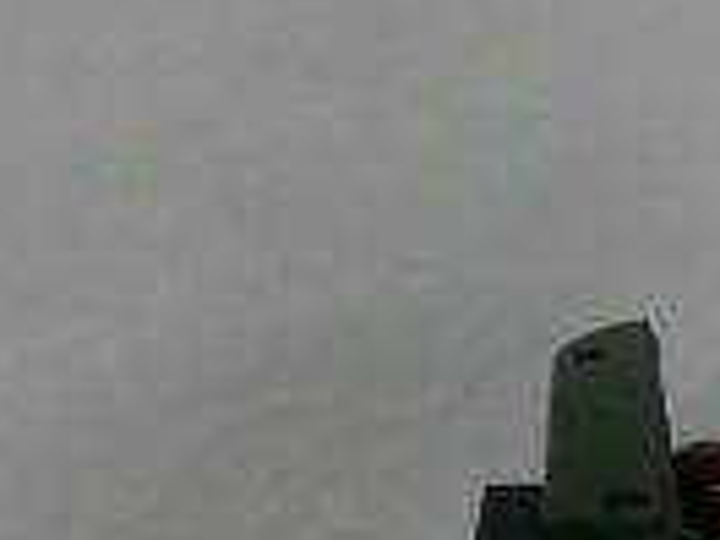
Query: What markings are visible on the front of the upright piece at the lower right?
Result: It has two dark oval marks, one near the top and one near the bottom.
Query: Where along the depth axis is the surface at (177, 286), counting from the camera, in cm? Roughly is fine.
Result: 15
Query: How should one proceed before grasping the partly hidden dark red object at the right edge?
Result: Obtain a clearer view first.
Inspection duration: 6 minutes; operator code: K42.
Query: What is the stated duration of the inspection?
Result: 6 minutes
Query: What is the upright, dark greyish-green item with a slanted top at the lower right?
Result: It appears to be a finger of the gripper.
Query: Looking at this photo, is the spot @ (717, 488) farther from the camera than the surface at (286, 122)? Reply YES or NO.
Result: NO.
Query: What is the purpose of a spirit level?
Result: A spirit level is used to check whether a surface is horizontal or vertical.
